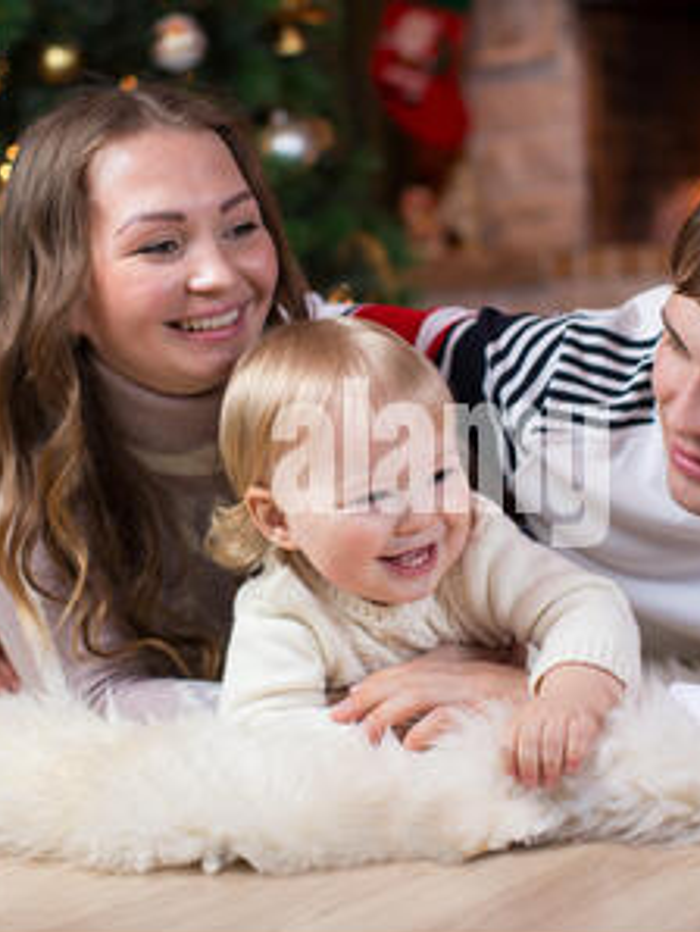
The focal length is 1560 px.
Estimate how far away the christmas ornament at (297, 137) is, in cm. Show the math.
Edge pixels: (263, 130), (330, 148)
Physical size ≈ 10.8 cm
Apparent size = √((330 - 263)² + (148 - 130)²) = 69 px
Distance from the camera = focal length · physical size / apparent size = 1560 · 10.8 / 69 = 244.2 cm
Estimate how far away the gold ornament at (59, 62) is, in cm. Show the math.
Edge pixels: (39, 60), (79, 60)
Physical size ≈ 5.7 cm
Apparent size = 79 - 39 = 40 px
Distance from the camera = focal length · physical size / apparent size = 1560 · 5.7 / 40 = 222.3 cm
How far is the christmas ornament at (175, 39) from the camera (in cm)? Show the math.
Edge pixels: (178, 12), (179, 74)
Physical size ≈ 8.9 cm
Apparent size = √((179 - 178)² + (74 - 12)²) = 62 px
Distance from the camera = focal length · physical size / apparent size = 1560 · 8.9 / 62 = 223.9 cm
